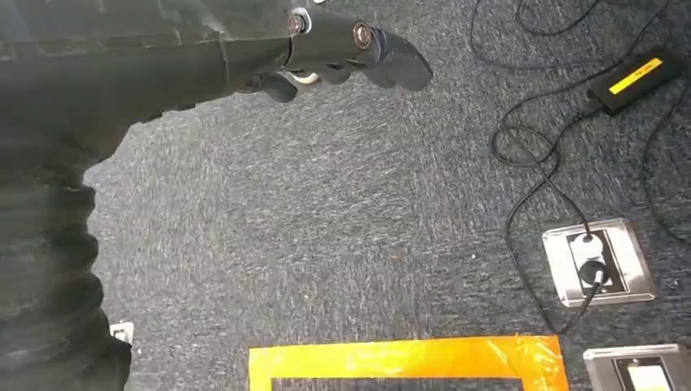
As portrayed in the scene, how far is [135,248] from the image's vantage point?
1.085 m

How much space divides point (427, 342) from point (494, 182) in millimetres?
293

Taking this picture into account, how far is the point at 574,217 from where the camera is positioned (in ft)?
1.751

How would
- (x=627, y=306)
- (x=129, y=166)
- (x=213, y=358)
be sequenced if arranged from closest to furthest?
(x=627, y=306) → (x=213, y=358) → (x=129, y=166)

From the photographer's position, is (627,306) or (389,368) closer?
(627,306)

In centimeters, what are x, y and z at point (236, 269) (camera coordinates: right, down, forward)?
(-26.0, 17.3, 85.3)

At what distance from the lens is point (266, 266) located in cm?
80.7

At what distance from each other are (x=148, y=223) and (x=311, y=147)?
618mm

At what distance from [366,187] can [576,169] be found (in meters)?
0.364

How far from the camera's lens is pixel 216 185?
3.161ft

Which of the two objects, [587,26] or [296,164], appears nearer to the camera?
[587,26]

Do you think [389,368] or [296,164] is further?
[296,164]

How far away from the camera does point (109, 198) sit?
1235 millimetres

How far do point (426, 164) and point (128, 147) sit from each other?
1102mm

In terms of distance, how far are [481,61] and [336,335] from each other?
59.6 centimetres

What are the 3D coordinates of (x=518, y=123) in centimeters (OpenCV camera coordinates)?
(30.3, -12.9, 61.2)

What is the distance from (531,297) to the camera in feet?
1.751

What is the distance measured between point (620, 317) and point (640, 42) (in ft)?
1.385

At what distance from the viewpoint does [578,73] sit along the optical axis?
1.919 feet

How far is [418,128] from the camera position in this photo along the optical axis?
0.703 meters

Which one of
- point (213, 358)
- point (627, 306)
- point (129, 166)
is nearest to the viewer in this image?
point (627, 306)

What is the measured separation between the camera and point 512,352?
0.528 metres

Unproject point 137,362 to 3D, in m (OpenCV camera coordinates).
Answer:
(-0.566, 0.450, 0.958)
